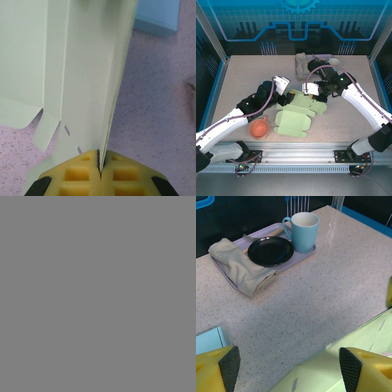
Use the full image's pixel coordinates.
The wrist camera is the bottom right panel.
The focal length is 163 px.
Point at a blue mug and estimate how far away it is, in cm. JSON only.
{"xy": [303, 231], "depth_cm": 46.6}
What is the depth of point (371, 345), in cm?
21.7
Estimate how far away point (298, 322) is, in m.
0.395
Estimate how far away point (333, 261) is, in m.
0.523
